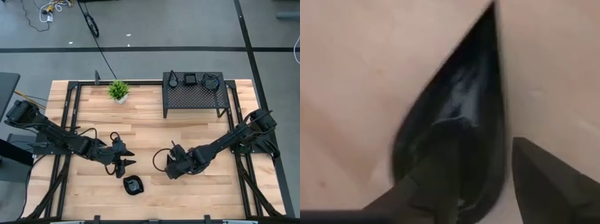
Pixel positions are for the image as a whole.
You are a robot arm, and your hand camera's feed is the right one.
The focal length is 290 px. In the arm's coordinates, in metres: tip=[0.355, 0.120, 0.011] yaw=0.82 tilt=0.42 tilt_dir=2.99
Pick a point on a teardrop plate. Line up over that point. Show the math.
Teardrop plate: pixel (455, 107)
Spot straight below the gripper: (492, 145)
Error right in the picture ≈ -0.014 m
Error up in the picture ≈ 0.015 m
Picture right, in the arm's axes = (cos(yaw), sin(yaw)) = (cos(0.82), sin(0.82)) = (0.682, 0.731)
Picture up, in the arm's axes = (-sin(yaw), cos(yaw)) = (-0.731, 0.682)
Move = error right × picture right + error up × picture up = -0.014 × (0.682, 0.731) + 0.015 × (-0.731, 0.682) = (-0.021, 0.000) m
New position = tip + move = (0.355, 0.120) + (-0.021, 0.000) = (0.334, 0.120) m
Length of the move = √((-0.021)² + 0.000²) = 0.021 m
Lined up already (within 0.02 m)? 0.021 ≥ 0.02, so no
